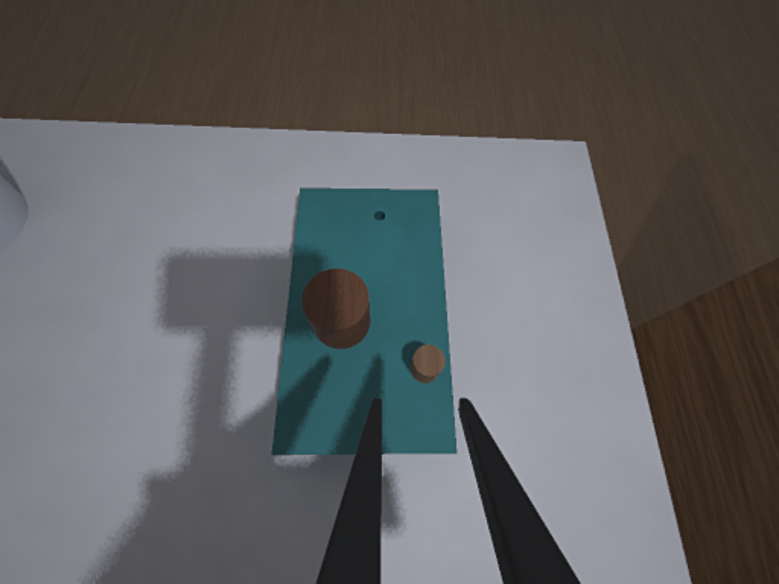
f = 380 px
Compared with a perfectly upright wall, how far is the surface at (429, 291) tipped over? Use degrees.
90
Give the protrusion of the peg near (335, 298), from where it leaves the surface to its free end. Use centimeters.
3
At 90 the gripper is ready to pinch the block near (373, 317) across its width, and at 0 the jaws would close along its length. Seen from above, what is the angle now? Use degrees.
90
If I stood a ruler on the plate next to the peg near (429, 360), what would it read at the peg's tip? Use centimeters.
2
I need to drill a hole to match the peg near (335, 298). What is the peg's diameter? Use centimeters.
3
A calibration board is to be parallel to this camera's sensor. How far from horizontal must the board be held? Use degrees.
23
